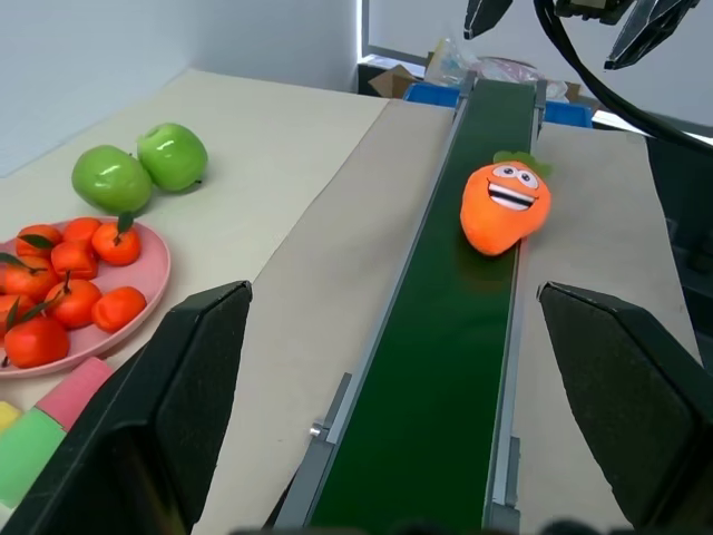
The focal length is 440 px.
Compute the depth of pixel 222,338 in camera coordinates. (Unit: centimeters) 8.2 cm.
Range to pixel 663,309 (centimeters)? 38.9 cm.
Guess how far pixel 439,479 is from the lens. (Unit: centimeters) 23.0 cm.
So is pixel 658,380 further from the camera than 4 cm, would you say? Yes.
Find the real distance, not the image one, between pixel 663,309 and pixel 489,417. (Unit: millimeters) 244 mm.
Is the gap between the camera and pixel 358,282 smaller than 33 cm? No.
